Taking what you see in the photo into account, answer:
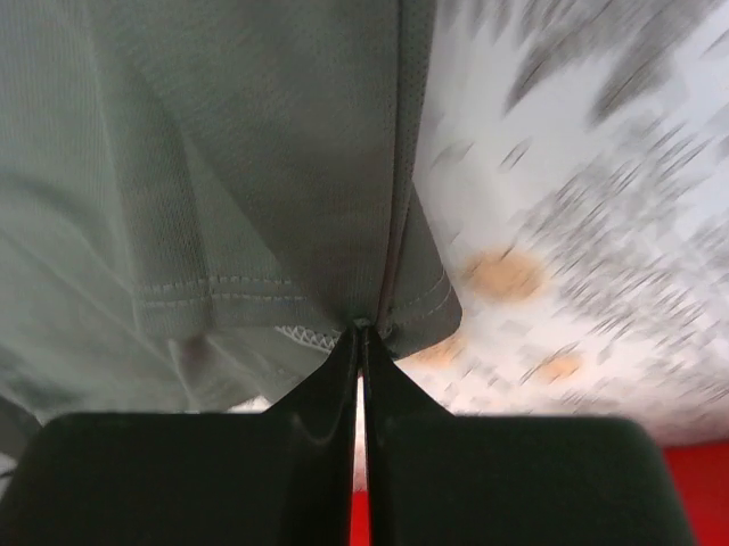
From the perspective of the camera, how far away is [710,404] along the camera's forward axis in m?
0.151

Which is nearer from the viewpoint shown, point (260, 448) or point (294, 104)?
point (260, 448)

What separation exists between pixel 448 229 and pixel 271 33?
0.066 m

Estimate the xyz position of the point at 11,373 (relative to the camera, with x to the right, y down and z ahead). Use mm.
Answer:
(-202, 55, 253)

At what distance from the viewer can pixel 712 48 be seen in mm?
86

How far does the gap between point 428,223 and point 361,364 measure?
44 mm

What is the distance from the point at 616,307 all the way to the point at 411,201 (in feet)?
0.225

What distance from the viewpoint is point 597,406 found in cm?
16.3

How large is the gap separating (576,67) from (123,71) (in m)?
0.111

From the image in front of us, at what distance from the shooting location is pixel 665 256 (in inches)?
4.64

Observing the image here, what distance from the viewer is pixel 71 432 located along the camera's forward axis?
33 millimetres

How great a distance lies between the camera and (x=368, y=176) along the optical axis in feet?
0.414

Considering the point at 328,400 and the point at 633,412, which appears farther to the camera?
the point at 633,412

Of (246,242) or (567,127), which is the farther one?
(246,242)

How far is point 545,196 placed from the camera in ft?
0.373

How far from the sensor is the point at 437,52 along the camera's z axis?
97mm

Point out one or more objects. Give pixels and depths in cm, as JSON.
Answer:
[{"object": "grey shirt", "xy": [251, 171], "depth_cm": 13.0}]

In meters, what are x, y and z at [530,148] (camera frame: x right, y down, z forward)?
(0.039, -0.031, 0.106)
